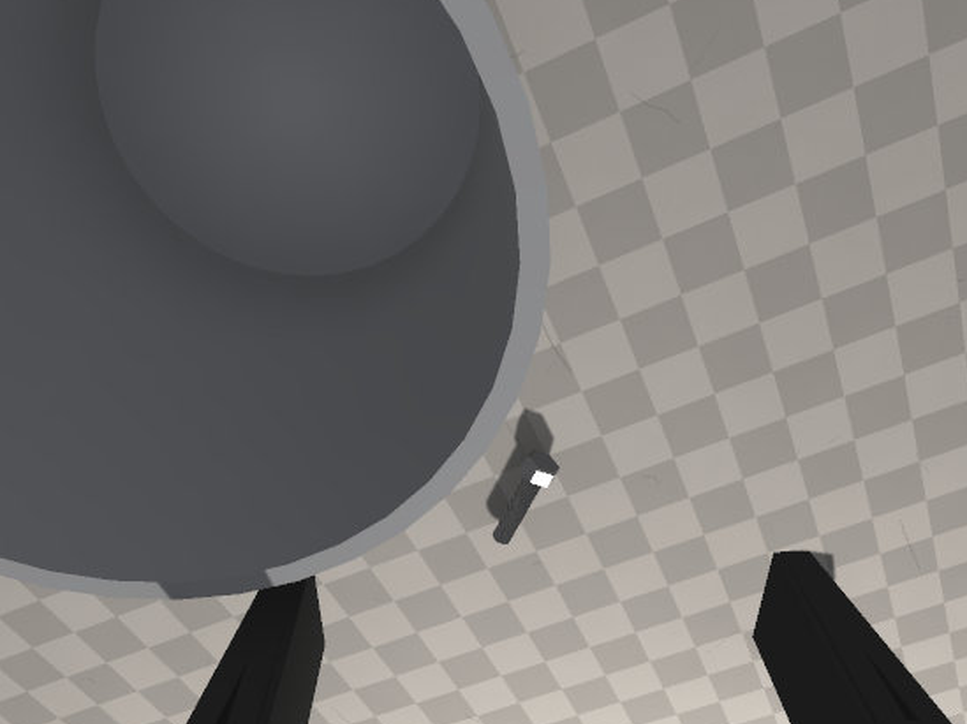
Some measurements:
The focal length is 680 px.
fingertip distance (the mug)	4.5 inches
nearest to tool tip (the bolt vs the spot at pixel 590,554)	the bolt
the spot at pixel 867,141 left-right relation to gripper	right
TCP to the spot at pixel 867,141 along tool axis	3.6 inches
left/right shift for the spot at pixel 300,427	1.5 inches left
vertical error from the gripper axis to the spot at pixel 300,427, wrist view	0.7 inches up
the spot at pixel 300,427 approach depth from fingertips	0.8 inches
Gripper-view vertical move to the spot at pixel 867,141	up
